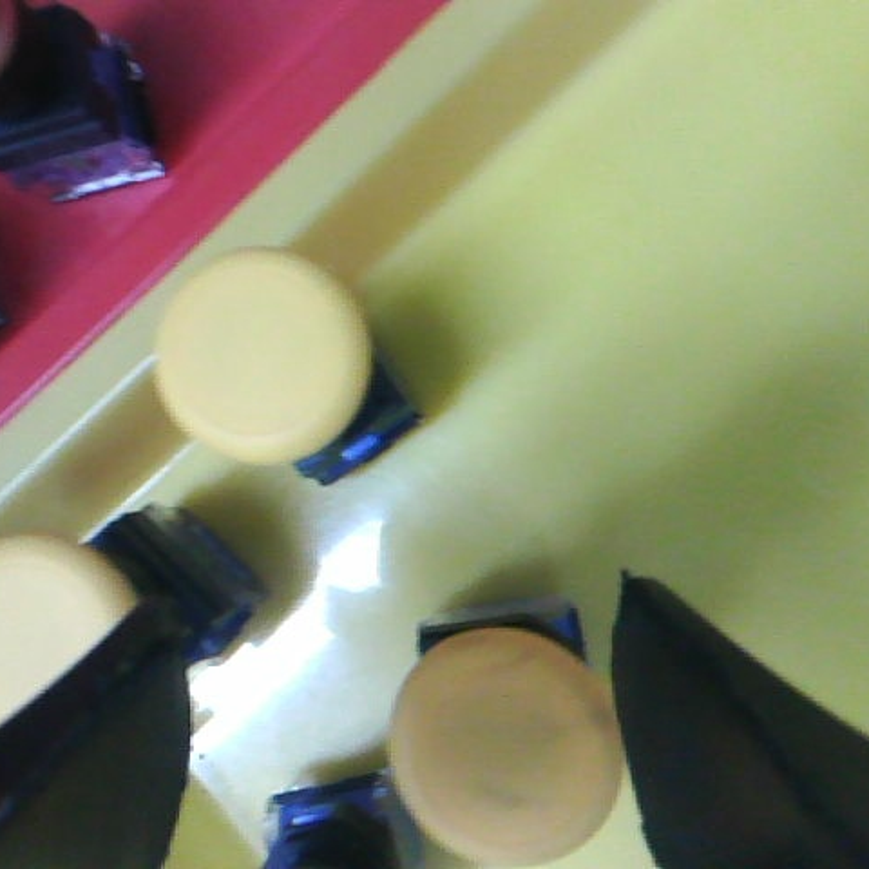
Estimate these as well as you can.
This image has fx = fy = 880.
Pick whichever of the yellow tray near (656, 245) and the yellow button near (261, 344) is closer to the fingertips.
yellow button

From the wrist cam's point of view, where is the red tray near (245, 73) relative to the gripper's aim, horizontally and vertically (centimeters)? Round it. Number only. Positive means left and up.
[4, 7]

gripper pushed 30 cm where it points... still short of the red tray near (245, 73)?
no

